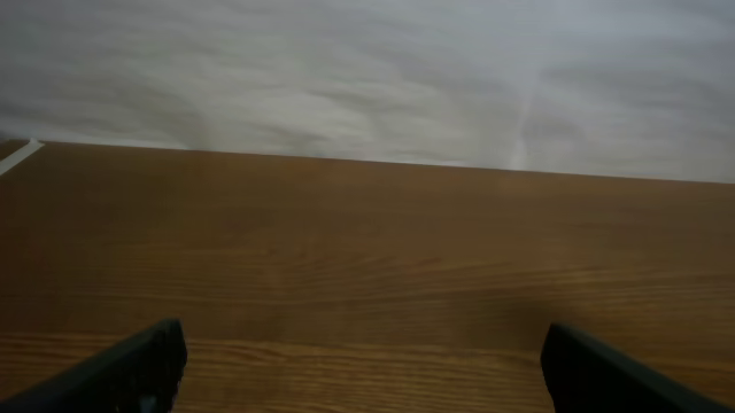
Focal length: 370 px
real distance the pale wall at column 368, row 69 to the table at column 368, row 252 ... 30 centimeters
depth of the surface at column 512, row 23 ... 54 centimeters
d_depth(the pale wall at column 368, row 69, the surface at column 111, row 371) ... 50 centimeters
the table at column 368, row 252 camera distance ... 42 centimeters
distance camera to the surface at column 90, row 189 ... 50 centimeters
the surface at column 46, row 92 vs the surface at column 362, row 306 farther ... the surface at column 46, row 92
